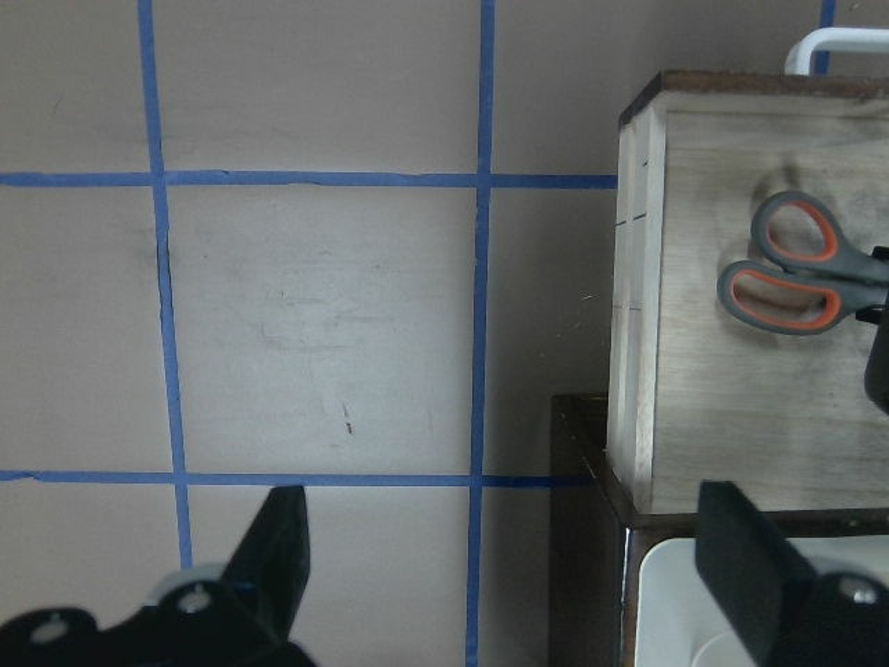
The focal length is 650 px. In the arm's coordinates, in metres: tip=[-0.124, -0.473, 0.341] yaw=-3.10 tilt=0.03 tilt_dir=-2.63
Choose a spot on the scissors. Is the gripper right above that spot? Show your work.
Scissors: at (828, 284)
Where the gripper would land: (471, 295)
Gap right in the image ≈ 0.201 m
Gap up in the image ≈ 0.019 m
Image right, in the arm's axes = (cos(yaw), sin(yaw)) = (cos(-3.10), sin(-3.10)) = (-0.999, -0.042)
Image up, in the arm's axes = (-sin(yaw), cos(yaw)) = (0.042, -0.999)
Move = gap right × image right + gap up × image up = 0.201 × (-0.999, -0.042) + 0.019 × (0.042, -0.999) = (-0.200, -0.027) m
New position = tip + move = (-0.124, -0.473) + (-0.200, -0.027) = (-0.324, -0.500) m
Length of the move = √((-0.200)² + (-0.027)²) = 0.202 m
Lined up (within 0.02 m)? 0.202 ≥ 0.02, so no
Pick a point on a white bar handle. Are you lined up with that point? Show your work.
White bar handle: at (863, 40)
Where the gripper would land: (471, 295)
Gap right in the image ≈ 0.203 m
Gap up in the image ≈ 0.147 m
Image right, in the arm's axes = (cos(yaw), sin(yaw)) = (cos(-3.10), sin(-3.10)) = (-0.999, -0.042)
Image up, in the arm's axes = (-sin(yaw), cos(yaw)) = (0.042, -0.999)
Move = gap right × image right + gap up × image up = 0.203 × (-0.999, -0.042) + 0.147 × (0.042, -0.999) = (-0.197, -0.155) m
New position = tip + move = (-0.124, -0.473) + (-0.197, -0.155) = (-0.321, -0.628) m
Length of the move = √((-0.197)² + (-0.155)²) = 0.251 m
Lined up (within 0.02 m)? 0.251 ≥ 0.02, so no
